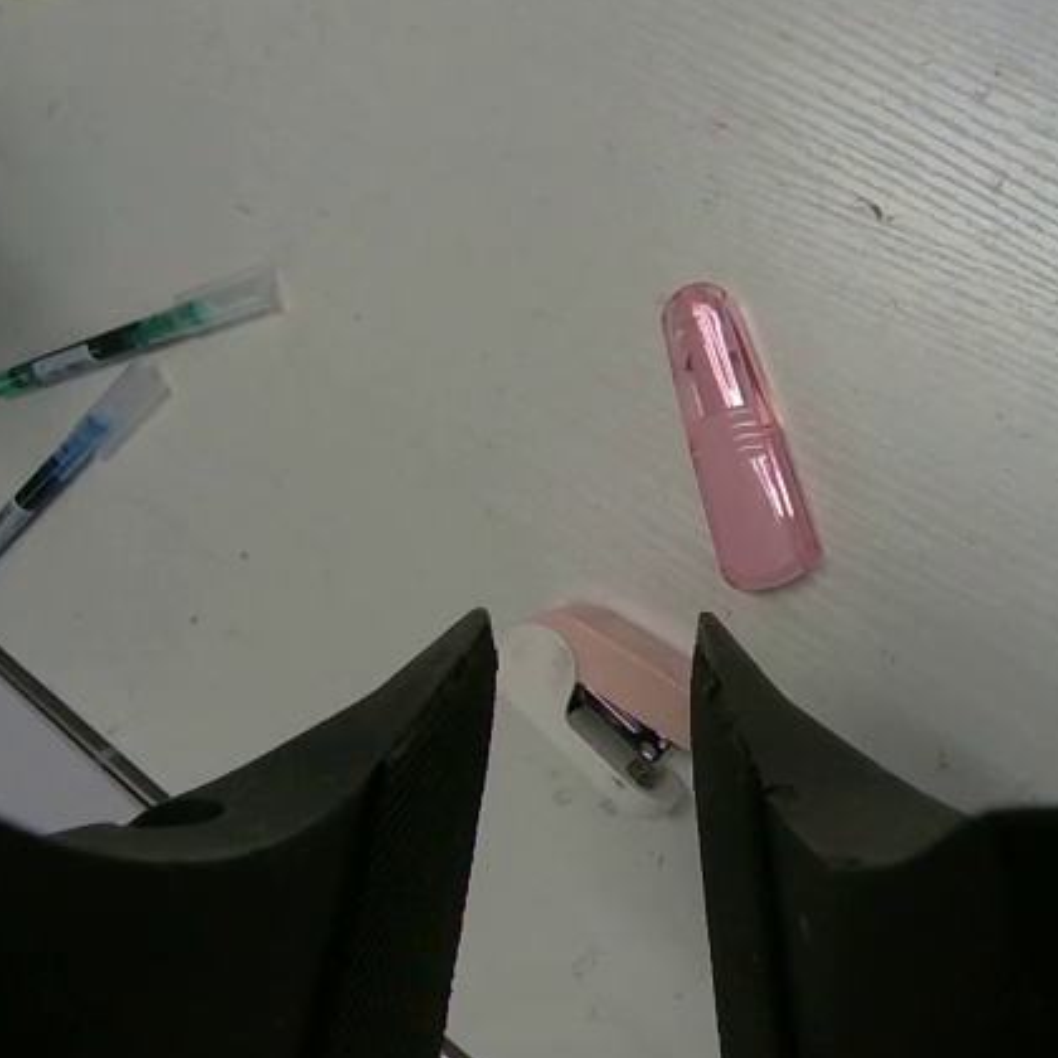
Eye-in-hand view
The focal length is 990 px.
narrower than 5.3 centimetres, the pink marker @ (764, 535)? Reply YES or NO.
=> YES
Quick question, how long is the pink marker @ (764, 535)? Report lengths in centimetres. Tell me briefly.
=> From one end to the other, the pink marker @ (764, 535) is roughly 8.5 centimetres.
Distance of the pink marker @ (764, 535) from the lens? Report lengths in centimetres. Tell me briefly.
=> The pink marker @ (764, 535) lies at roughly 26.3 centimetres from the camera.
